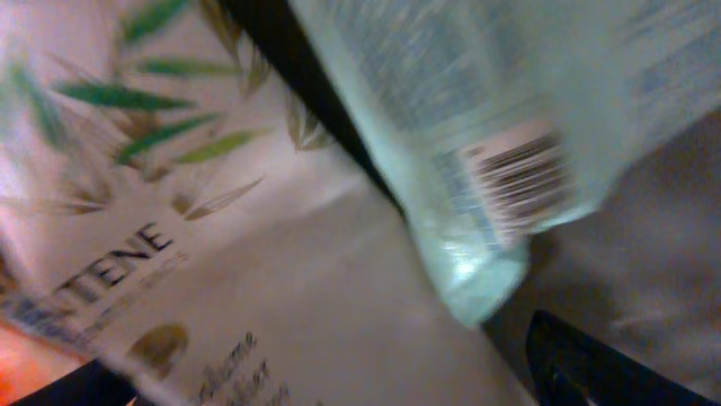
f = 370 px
(1) i need the depth for pixel <624, 374>
Report lengths in inches.
Solution: roughly 2.6 inches
(2) how far apart pixel <648, 175> and pixel <668, 311>
Report lengths in inches.
Solution: roughly 1.9 inches
(3) How far from the camera would you say pixel <612, 291> is (inches)?
Solution: roughly 4.3 inches
(4) From the camera, how far is pixel <546, 302> (inches)?
Solution: roughly 4.4 inches
(5) What's the distance to pixel <668, 311> from the camera position (inches)?
Solution: roughly 4.4 inches
(6) What is the depth value of pixel <648, 175> (inches)?
Solution: roughly 3.8 inches
(7) dist pixel <624, 374> to pixel <620, 229> (inches)?
Solution: roughly 2.0 inches
(8) How far is pixel <620, 229> from me, looking through this camera (inches)?
Solution: roughly 4.0 inches
